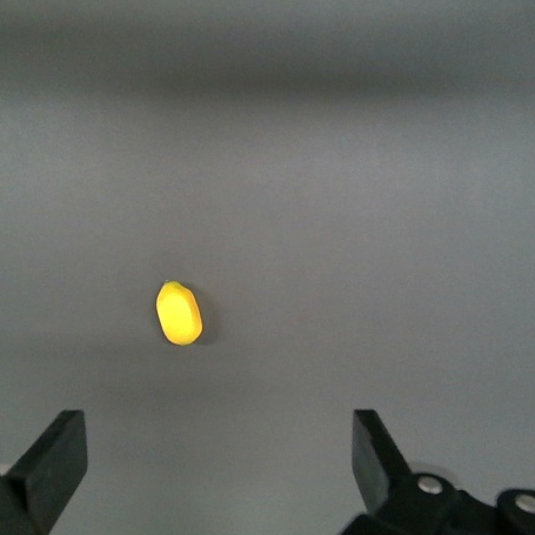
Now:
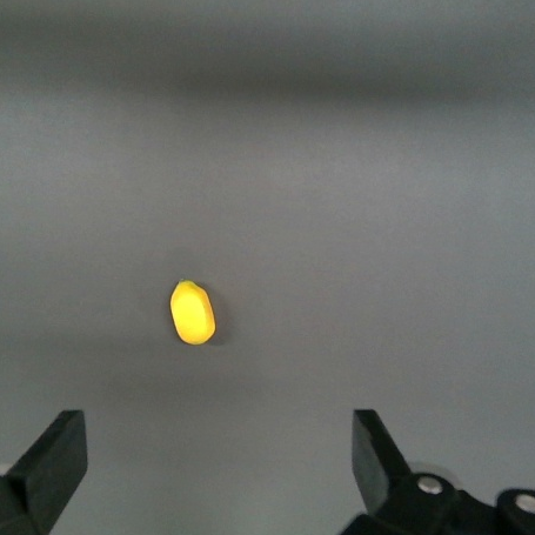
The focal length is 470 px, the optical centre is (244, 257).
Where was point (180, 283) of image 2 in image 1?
[165, 285]
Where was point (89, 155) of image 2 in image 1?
[70, 159]
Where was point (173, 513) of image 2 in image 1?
[168, 515]
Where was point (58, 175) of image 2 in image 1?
[39, 181]
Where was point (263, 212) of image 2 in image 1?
[246, 210]
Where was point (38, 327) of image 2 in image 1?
[25, 333]
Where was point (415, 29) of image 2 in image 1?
[390, 23]
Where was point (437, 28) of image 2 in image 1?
[412, 21]
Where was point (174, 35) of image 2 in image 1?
[150, 37]
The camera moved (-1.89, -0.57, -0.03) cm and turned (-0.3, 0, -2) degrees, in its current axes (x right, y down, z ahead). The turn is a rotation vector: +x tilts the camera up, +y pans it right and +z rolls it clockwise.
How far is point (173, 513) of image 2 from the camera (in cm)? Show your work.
Match in image 1: (168, 515)
Lens distortion: small
With the camera's turn undone = (168, 515) rotated by (0.3, 0, 2) degrees = (159, 509)
Shift in x = 159 - 173 = -14 px
Pixels from centre = 159 - 244 = -85 px
Depth = (focal length × move right - pixels from centre × move ahead) / shift = (470 × (-1.89) - (-85) × (-0.03)) / (-14) = (-888.3 - 2.55) / (-14) = -890.85 / (-14) = 63.6 cm
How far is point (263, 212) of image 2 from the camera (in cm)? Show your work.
Match in image 1: (246, 210)
Lens distortion: small
With the camera's turn undone = (246, 210) rotated by (0.3, 0, 2) degrees = (248, 208)
Shift in x = 248 - 263 = -15 px
Pixels from centre = 248 - 244 = 4 px
Depth = (focal length × move right - pixels from centre × move ahead) / shift = (470 × (-1.89) - 4 × (-0.03)) / (-15) = (-888.3 - (-0.12)) / (-15) = -888.18 / (-15) = 59.2 cm
